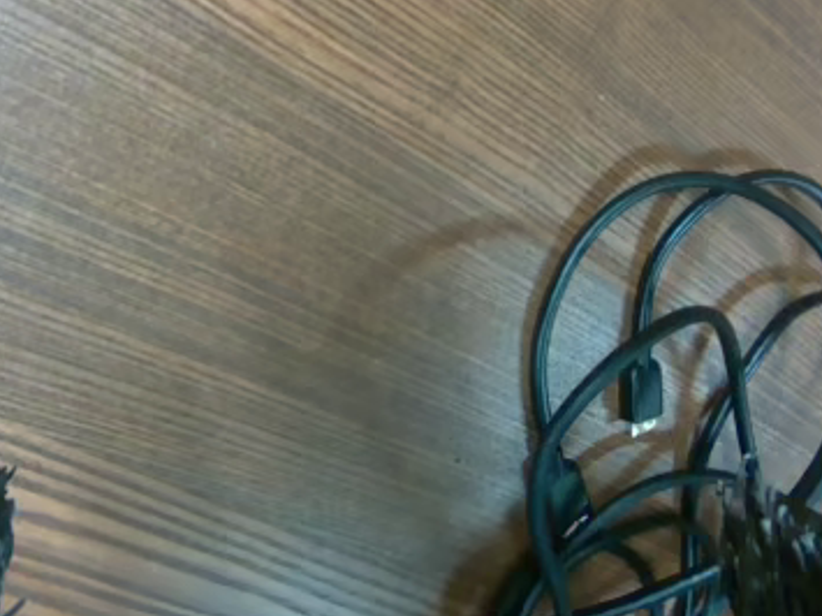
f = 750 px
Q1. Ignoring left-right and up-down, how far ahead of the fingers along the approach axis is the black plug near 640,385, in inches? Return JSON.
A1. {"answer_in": 6.0}

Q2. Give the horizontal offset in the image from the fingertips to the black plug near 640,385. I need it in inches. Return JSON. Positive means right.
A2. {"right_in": 3.8}

